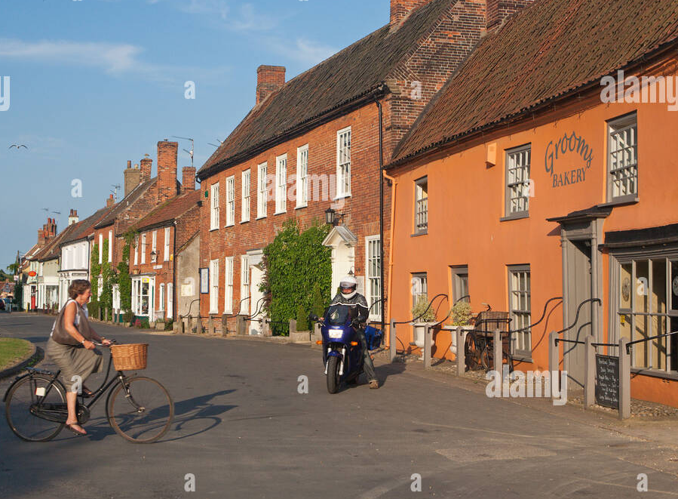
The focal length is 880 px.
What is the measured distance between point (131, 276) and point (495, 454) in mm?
46818

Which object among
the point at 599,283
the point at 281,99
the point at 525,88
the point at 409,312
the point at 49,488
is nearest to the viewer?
the point at 49,488

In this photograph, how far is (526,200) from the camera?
17.2m

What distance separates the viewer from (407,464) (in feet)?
28.6

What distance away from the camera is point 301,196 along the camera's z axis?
2926 cm

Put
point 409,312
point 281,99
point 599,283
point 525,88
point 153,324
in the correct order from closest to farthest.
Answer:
point 599,283
point 525,88
point 409,312
point 281,99
point 153,324

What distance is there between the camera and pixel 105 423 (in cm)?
1124

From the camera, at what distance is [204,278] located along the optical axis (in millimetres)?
40184

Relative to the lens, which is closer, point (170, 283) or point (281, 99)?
point (281, 99)

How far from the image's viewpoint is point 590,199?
578 inches

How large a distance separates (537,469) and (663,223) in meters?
5.51

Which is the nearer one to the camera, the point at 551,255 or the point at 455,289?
the point at 551,255

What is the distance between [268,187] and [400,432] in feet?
73.4

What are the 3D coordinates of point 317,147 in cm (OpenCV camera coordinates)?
(-68, -328, 2833)

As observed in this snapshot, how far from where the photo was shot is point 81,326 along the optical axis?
32.3 feet

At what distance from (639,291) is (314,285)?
48.4 ft

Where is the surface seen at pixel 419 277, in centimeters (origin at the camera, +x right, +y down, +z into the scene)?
(204, 70, 2247)

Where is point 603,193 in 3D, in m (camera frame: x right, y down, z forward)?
(4.25, -0.90, 14.35)

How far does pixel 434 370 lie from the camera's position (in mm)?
18328

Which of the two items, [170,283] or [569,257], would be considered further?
[170,283]

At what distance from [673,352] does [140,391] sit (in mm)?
7413

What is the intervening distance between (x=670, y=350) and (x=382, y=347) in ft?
37.2

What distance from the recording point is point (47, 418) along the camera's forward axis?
381 inches
